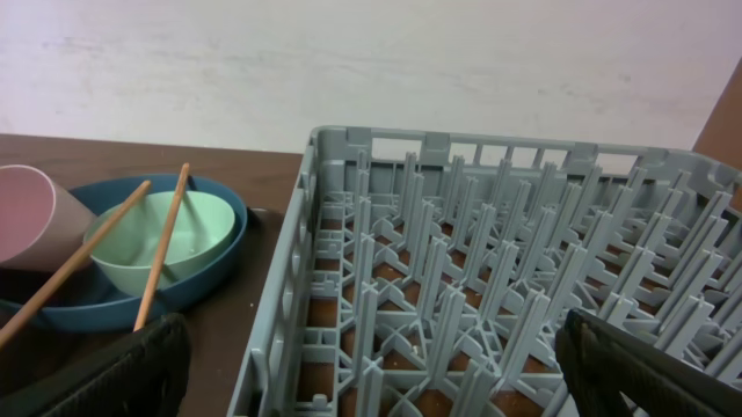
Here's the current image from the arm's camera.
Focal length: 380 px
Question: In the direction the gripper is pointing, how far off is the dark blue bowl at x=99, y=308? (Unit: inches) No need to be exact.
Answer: It's 5 in.

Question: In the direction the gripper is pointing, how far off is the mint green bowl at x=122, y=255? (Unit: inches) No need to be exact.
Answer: It's 9 in.

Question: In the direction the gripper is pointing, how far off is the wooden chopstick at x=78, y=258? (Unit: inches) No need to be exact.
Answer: It's 6 in.

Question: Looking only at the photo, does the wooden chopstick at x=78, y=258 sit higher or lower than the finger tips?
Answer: The wooden chopstick at x=78, y=258 is higher in the photo.

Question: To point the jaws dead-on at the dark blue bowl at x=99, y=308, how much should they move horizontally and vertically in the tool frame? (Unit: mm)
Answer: To line the gripper up with the dark blue bowl at x=99, y=308 in its own frame, it should move 181 mm left and 95 mm down.

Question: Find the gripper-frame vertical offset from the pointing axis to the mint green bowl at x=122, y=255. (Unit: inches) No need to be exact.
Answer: For the arm to point straight at the mint green bowl at x=122, y=255, its up/down shift in the gripper's frame is 4 in down.

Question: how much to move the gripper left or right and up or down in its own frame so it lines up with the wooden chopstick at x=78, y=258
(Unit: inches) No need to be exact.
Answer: Move the gripper 8 in left and 3 in down.

